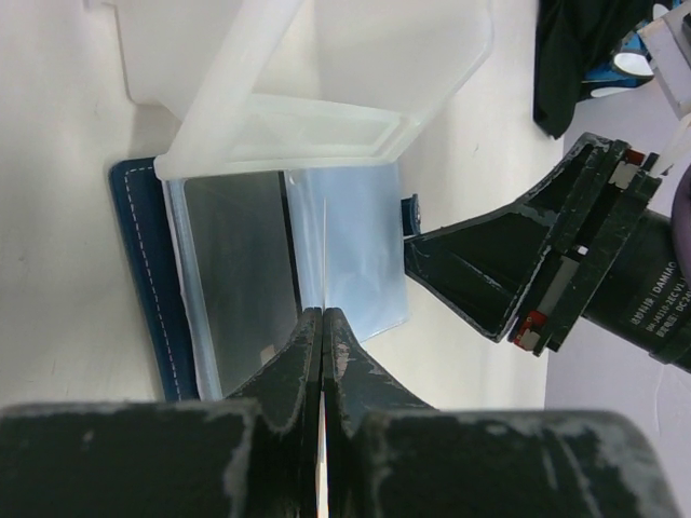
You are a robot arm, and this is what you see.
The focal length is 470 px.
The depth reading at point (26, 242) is 119 mm.
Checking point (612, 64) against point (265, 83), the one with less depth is point (265, 83).
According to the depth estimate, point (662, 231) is 191 mm from the camera.
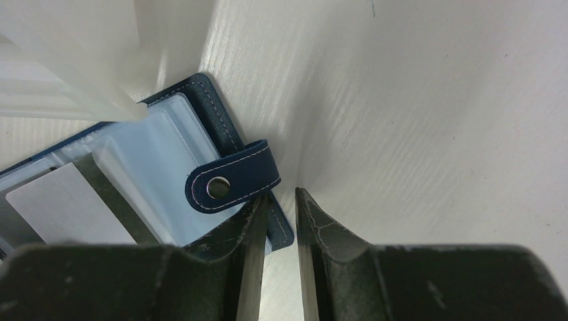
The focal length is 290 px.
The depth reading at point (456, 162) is 149 mm.
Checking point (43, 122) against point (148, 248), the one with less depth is point (148, 248).
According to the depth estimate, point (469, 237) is 167 mm from the camera.
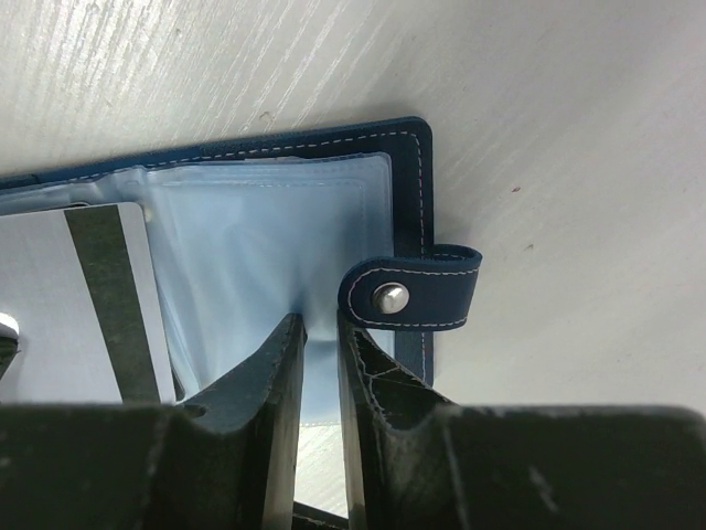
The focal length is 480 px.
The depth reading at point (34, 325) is 136 mm.
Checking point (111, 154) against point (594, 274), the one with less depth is point (111, 154).
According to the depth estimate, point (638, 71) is 118 mm from the camera.
